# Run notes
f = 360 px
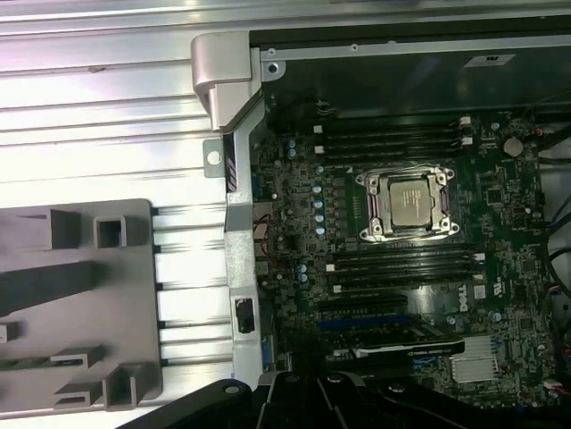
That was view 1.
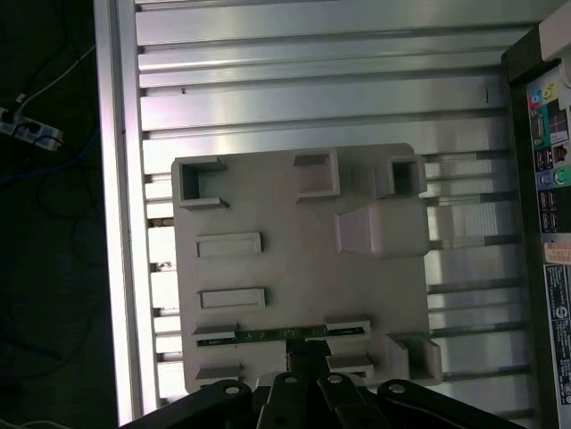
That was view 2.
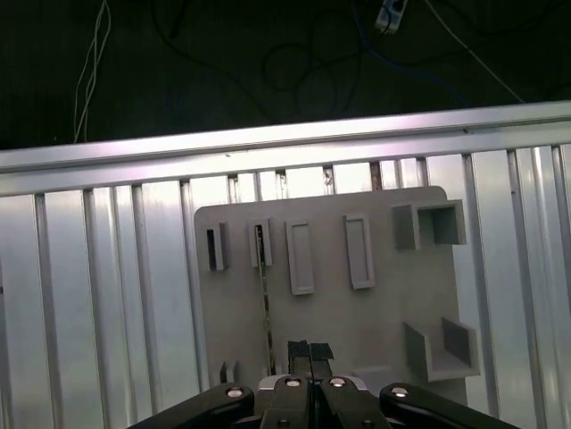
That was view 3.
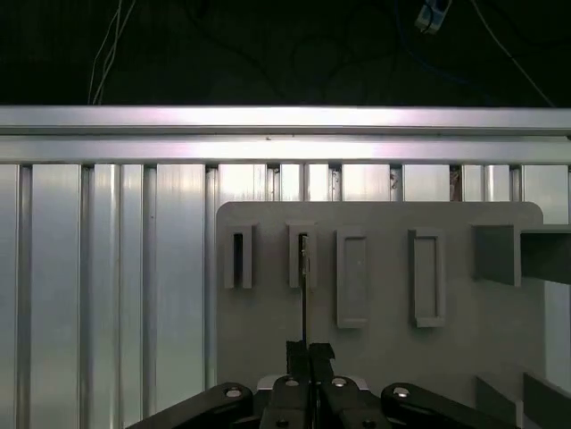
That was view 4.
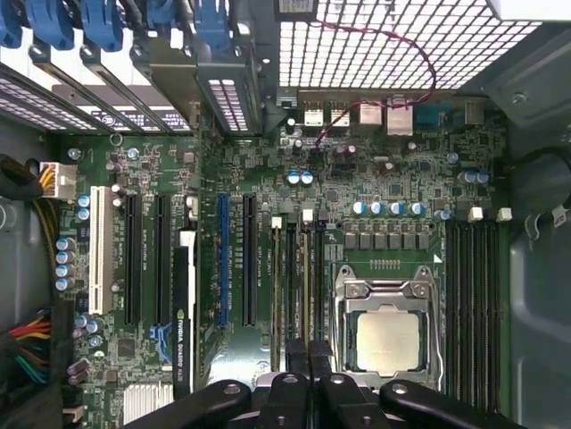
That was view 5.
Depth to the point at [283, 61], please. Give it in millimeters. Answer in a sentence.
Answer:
It's 182 mm away.
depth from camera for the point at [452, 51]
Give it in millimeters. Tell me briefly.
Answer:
Roughly 170 mm from the viewpoint.
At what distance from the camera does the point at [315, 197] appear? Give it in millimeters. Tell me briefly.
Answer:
About 252 mm.
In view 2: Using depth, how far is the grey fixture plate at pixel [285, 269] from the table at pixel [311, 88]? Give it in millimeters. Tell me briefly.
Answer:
Estimated: 165 mm.
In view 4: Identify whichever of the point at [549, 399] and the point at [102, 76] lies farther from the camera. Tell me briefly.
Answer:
Looks like the point at [102, 76].
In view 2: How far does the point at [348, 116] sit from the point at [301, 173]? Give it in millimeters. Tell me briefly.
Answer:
Around 70 mm, point to point.
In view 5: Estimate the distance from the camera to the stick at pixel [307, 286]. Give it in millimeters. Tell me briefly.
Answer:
Approximately 249 mm.
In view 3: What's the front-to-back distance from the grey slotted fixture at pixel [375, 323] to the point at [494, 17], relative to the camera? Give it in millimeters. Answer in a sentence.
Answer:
Depth difference is 885 mm.
